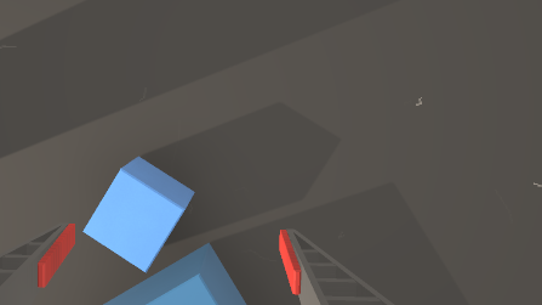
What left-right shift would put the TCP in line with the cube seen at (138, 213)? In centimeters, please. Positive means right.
-2.6
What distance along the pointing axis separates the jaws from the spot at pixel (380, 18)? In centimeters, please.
12.7
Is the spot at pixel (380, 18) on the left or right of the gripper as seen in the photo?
right
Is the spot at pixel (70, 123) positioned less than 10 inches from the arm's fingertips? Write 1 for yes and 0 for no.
1
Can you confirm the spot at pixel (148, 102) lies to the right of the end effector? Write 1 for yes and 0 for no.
0
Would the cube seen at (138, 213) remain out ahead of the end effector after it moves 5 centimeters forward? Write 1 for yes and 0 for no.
1
